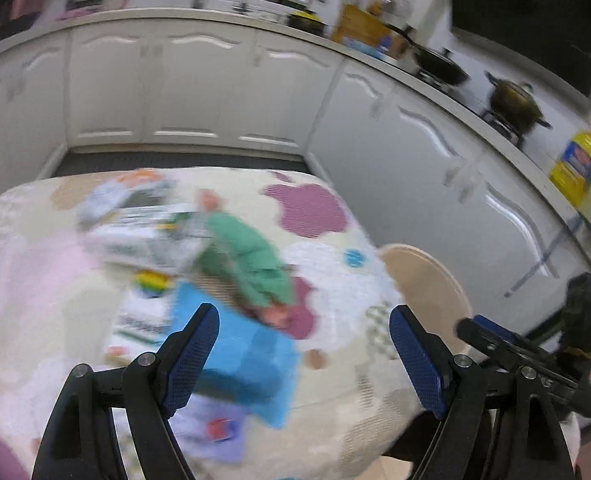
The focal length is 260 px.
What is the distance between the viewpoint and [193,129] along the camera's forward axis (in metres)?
1.158

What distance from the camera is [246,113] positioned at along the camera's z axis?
1.182 metres

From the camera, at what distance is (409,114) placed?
0.759 meters

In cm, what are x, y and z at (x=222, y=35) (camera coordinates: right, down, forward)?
(-32.8, -89.4, 82.6)

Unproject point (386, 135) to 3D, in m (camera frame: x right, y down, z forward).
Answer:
(0.341, -0.397, 0.872)

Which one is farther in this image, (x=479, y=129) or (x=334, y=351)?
(x=479, y=129)

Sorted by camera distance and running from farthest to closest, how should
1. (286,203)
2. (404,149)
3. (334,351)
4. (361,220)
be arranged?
(361,220)
(404,149)
(286,203)
(334,351)

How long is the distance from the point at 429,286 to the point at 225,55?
3.910 feet

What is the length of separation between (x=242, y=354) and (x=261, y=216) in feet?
0.651

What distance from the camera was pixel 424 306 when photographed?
55.0 cm

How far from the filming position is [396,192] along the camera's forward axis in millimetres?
845

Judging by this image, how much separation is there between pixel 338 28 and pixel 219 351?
61.98 inches

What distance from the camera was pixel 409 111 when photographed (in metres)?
0.756

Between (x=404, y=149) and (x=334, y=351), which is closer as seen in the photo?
(x=334, y=351)

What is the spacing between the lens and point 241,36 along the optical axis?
85.6 cm

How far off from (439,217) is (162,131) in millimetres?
1283

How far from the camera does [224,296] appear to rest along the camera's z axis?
0.705ft

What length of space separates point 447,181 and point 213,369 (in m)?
0.759

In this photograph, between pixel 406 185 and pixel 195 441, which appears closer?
pixel 195 441

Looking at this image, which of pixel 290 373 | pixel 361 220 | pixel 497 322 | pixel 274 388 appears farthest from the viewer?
pixel 361 220

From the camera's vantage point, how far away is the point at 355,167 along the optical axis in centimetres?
105.2

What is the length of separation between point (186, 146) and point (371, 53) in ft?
3.510

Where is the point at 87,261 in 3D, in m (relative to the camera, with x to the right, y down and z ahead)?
(-0.215, 0.021, 0.200)
